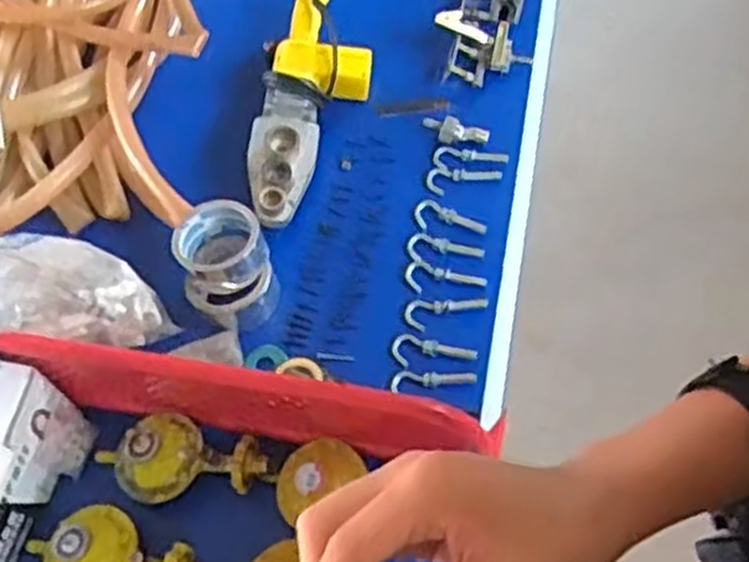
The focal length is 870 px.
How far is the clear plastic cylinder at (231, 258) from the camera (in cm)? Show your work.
Endpoints: (227, 199), (227, 329)
Physical size ≈ 13.6 cm
Size in the image = 329 − 199 = 130 px
Depth = focal length × physical size / size in the image = 870 × 13.6 / 130 = 91.0 cm
